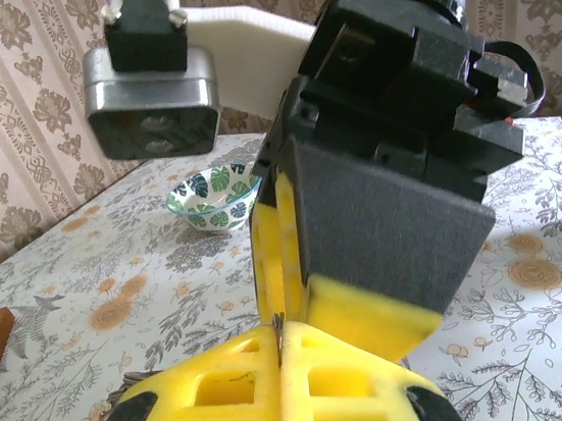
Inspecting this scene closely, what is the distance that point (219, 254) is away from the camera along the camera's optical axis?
1.506 ft

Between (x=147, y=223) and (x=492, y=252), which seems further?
(x=147, y=223)

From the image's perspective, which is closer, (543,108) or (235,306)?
(235,306)

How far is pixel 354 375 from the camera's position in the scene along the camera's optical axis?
73 millimetres

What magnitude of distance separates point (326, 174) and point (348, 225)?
0.014m

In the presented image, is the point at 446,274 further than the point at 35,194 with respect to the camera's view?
No

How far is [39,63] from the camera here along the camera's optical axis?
24.04 inches

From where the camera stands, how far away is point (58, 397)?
333mm

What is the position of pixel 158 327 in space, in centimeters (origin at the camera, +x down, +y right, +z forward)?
(11.1, -11.7, 37.8)

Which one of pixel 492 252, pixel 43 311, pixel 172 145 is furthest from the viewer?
pixel 43 311

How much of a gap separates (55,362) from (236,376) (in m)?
0.374

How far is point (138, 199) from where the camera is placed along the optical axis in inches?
25.52

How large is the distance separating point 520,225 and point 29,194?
2.183 feet

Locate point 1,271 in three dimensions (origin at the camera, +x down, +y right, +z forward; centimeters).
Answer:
(8.5, -38.7, 54.0)

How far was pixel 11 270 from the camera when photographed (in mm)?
536

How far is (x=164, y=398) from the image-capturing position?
0.063 metres

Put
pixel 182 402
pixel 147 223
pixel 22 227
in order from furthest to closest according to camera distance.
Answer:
pixel 22 227
pixel 147 223
pixel 182 402

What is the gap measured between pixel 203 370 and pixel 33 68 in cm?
69.6

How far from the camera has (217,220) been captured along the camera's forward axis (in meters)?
0.461

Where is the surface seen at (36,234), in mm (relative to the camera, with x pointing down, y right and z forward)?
(39, -390, 621)

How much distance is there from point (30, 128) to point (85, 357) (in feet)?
1.357

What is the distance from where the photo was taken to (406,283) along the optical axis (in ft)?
0.320
